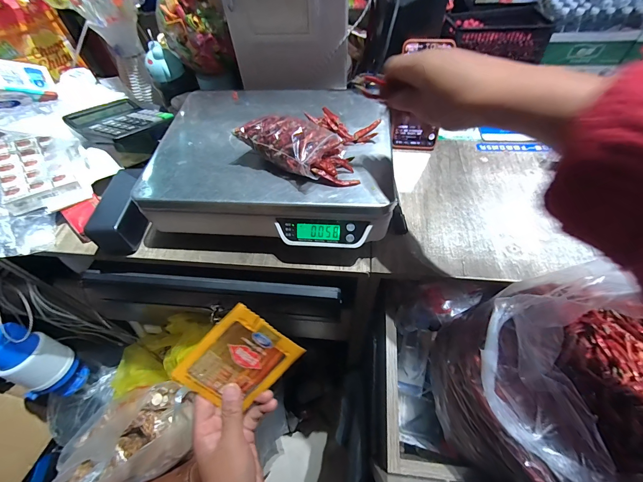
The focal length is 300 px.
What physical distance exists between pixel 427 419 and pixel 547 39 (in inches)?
68.41

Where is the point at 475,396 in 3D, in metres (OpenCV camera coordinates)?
(0.155, 0.157, 0.301)

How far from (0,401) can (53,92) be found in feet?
2.467

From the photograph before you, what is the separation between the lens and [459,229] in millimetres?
434

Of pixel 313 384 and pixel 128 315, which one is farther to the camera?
pixel 313 384

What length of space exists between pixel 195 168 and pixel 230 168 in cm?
4.8

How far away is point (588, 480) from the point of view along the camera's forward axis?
0.820 ft

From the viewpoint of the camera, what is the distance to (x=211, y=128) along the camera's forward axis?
0.448 m

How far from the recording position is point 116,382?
0.715 meters

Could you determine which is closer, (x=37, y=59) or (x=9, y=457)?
(x=37, y=59)

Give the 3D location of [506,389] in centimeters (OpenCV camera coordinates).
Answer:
(17.8, 14.4, 28.7)

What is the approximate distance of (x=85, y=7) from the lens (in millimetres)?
491

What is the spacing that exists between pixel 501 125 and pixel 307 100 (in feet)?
1.070

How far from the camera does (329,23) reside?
1.546 feet

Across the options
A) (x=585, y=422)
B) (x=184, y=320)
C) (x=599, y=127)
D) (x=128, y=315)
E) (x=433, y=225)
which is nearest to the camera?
(x=599, y=127)

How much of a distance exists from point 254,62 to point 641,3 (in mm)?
1848

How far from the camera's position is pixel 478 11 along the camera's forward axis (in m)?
1.552

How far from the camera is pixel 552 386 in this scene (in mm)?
276

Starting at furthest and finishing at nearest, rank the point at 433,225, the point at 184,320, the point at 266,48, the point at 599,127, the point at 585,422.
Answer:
1. the point at 184,320
2. the point at 266,48
3. the point at 433,225
4. the point at 585,422
5. the point at 599,127

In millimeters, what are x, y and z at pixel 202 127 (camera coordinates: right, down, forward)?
(-180, -173, 451)

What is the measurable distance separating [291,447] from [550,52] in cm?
206.1

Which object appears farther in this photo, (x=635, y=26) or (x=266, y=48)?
(x=635, y=26)

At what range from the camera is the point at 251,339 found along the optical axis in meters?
0.324
